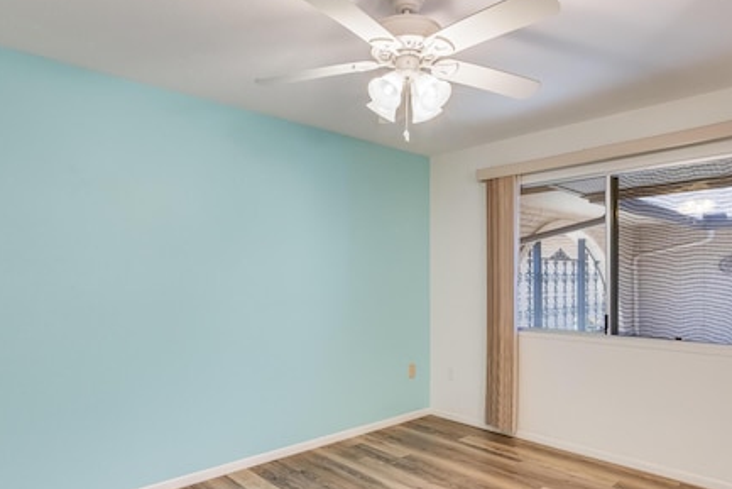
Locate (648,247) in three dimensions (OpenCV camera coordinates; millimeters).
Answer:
(1796, 23, 3034)

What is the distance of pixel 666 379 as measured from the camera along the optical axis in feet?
9.33

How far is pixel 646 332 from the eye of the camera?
3003 millimetres

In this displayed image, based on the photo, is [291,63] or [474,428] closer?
[291,63]

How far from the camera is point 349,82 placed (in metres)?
2.74

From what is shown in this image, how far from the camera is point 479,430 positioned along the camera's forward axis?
12.3 feet

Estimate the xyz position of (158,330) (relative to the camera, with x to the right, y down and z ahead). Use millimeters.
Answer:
(-1164, 493, 2829)

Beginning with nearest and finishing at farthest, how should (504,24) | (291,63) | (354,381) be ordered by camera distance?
(504,24) → (291,63) → (354,381)

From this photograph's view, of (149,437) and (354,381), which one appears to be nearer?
(149,437)

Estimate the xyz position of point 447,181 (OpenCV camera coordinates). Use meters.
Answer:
(0.70, -0.53, 4.23)

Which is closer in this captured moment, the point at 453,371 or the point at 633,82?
the point at 633,82

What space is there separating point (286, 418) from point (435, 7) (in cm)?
262

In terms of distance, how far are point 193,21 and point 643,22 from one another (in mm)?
1872

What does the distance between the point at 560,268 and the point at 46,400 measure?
3214mm

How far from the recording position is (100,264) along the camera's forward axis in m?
2.67

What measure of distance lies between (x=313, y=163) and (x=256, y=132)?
1.51ft

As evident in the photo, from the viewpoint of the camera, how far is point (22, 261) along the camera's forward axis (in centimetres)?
245

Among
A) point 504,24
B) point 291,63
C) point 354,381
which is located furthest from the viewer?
point 354,381

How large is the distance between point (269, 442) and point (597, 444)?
219 centimetres

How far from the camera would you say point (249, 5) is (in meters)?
2.04

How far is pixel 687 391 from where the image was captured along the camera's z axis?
9.04 ft

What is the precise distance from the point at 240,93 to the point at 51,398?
1885mm

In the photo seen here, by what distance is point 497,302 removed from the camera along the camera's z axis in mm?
3702
